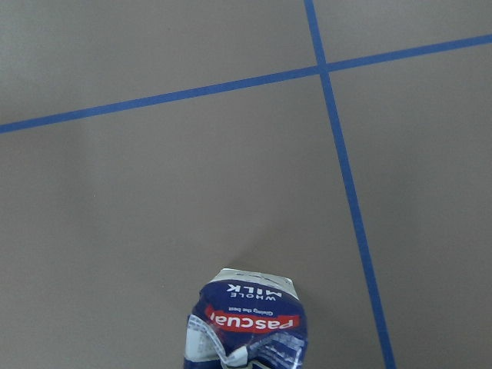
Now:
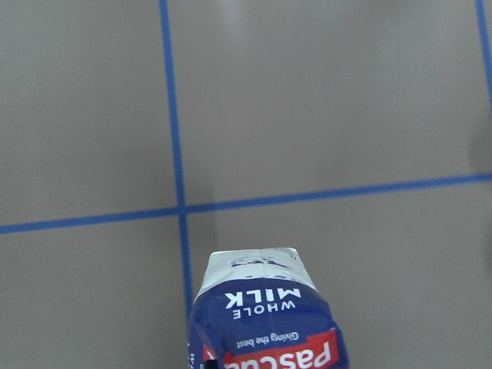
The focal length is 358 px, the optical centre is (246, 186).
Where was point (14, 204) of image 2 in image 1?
[140, 78]
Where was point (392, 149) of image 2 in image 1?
out of view
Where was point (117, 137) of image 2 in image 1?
[245, 1]
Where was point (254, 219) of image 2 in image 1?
[404, 71]
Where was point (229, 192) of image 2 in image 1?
[373, 46]
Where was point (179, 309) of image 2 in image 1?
[333, 174]
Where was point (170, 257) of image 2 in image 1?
[316, 119]
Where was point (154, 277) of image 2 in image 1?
[300, 142]
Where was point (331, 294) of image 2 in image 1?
out of view
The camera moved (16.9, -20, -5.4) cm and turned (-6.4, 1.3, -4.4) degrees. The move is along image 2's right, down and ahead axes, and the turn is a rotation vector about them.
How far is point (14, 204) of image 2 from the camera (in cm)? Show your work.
Same point in image 1: (140, 78)
Lens distortion: small
Without the rotation = (140, 78) rotated by (6.4, -1.3, 4.4) degrees = (137, 23)
Parallax in y = 23 - 204 = -181 px
Pixels from centre = 23 - 186 = -163 px
Depth = (focal length · move down - pixels from centre · move ahead) / parallax = (358 · (-20) - (-163) · (-5.4)) / (-181) = (-7160 - 880.2) / (-181) = -8040.2 / (-181) = 44.4 cm
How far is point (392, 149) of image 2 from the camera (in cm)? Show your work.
Same point in image 1: out of view, so can't triangulate
Depth by eye ≈ 44.5 cm
